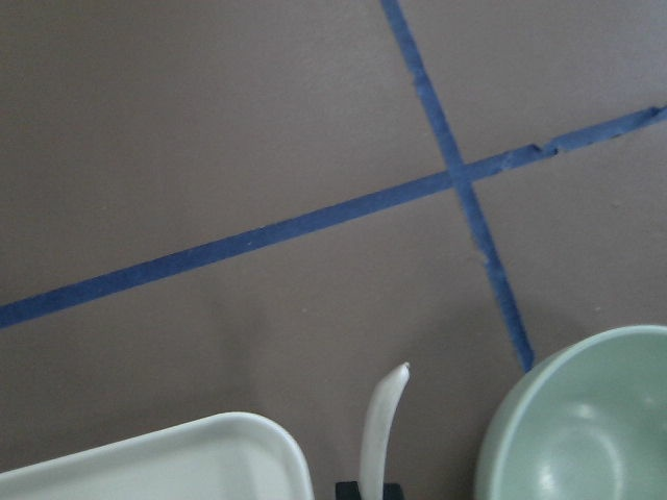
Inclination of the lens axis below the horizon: 77 degrees
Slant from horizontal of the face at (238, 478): 1 degree
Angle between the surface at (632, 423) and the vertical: 64 degrees
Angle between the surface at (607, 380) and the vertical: 39 degrees
